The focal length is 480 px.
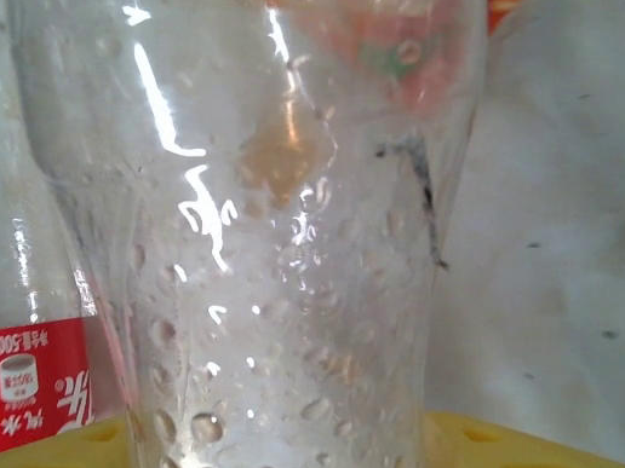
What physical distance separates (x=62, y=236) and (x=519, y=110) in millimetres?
192

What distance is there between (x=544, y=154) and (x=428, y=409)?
0.111 meters

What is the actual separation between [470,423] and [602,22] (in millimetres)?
187

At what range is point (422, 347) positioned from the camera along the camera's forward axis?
17.2 centimetres

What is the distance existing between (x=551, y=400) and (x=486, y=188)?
8.6 cm

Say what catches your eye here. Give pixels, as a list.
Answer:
- clear dimpled bottle [265, 261]

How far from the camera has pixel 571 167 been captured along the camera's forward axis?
0.193m

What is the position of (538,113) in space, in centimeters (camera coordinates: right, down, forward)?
(9.0, -4.8, 19.5)

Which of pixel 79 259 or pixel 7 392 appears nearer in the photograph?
pixel 7 392

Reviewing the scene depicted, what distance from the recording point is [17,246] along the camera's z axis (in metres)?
0.192

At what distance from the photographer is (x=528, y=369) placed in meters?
0.185

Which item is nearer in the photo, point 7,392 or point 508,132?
point 7,392

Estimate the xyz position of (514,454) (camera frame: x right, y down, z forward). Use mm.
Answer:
(31, 34, 72)

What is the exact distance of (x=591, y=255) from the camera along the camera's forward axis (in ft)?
0.621

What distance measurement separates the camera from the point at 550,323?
0.614 feet

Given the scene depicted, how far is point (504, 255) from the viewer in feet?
0.623

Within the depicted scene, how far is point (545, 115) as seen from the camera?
195mm

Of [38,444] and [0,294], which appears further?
[0,294]
